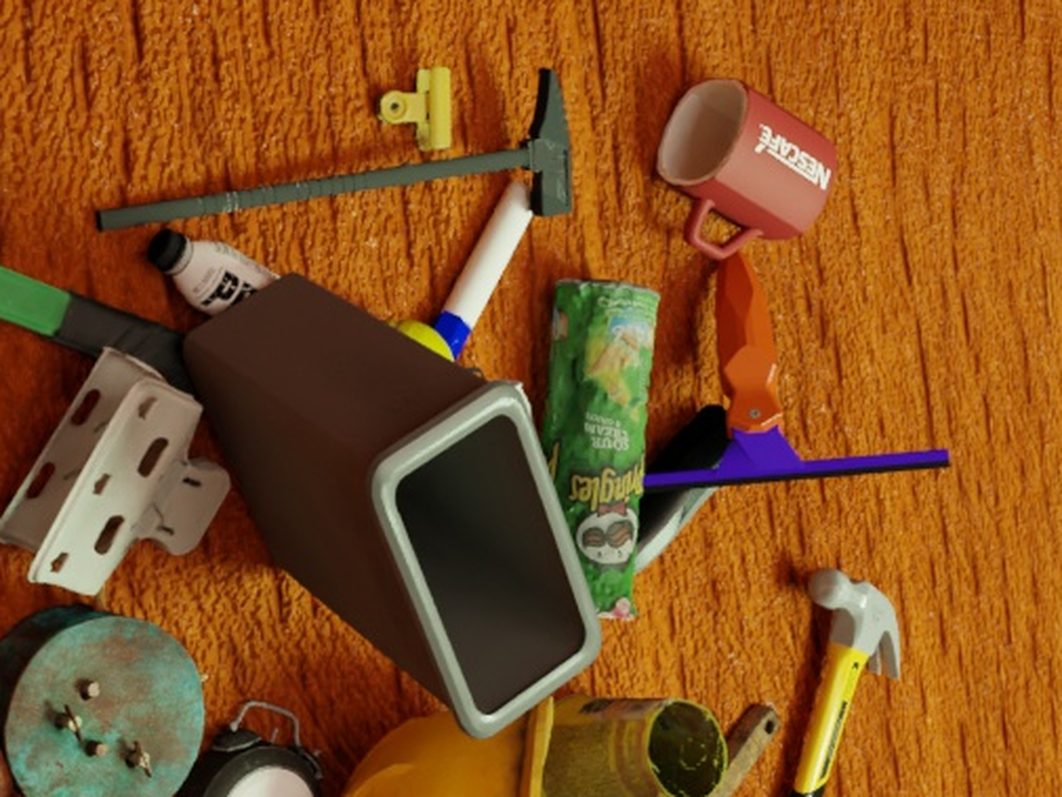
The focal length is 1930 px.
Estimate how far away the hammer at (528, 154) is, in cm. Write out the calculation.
Opposite edges: (96, 214), (571, 199)
Actual span parallel to the image plane ≈ 28.9 cm
Apparent span = √((571 - 96)² + (214 - 199)²) = 475 px
Depth = focal length × actual span / apparent span = 1930 × 28.9 / 475 = 117.4 cm
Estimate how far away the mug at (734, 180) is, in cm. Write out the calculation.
Opposite edges: (654, 167), (834, 166)
Actual span parallel to the image plane ≈ 12.6 cm
Apparent span = √((834 - 654)² + (167 - 166)²) = 180 px
Depth = focal length × actual span / apparent span = 1930 × 12.6 / 180 = 135.1 cm
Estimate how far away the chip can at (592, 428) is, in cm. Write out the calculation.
Opposite edges: (626, 283), (601, 617)
Actual span parallel to the image plane ≈ 22.2 cm
Apparent span = √((626 - 601)² + (617 - 283)²) = 335 px
Depth = focal length × actual span / apparent span = 1930 × 22.2 / 335 = 127.9 cm
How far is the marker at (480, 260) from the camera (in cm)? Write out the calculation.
Opposite edges: (527, 185), (445, 342)
Actual span parallel to the image plane ≈ 11.5 cm
Apparent span = √((527 - 445)² + (342 - 185)²) = 177 px
Depth = focal length × actual span / apparent span = 1930 × 11.5 / 177 = 125.4 cm
